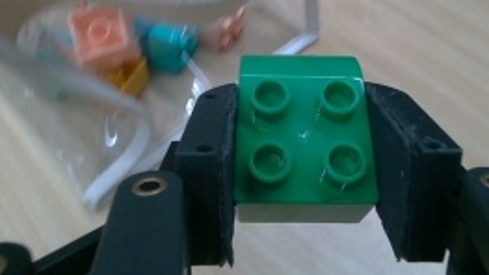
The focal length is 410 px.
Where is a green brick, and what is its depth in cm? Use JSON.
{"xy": [303, 164], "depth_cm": 8.7}
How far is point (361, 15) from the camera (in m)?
0.349
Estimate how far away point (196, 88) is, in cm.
27.7
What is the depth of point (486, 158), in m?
0.268
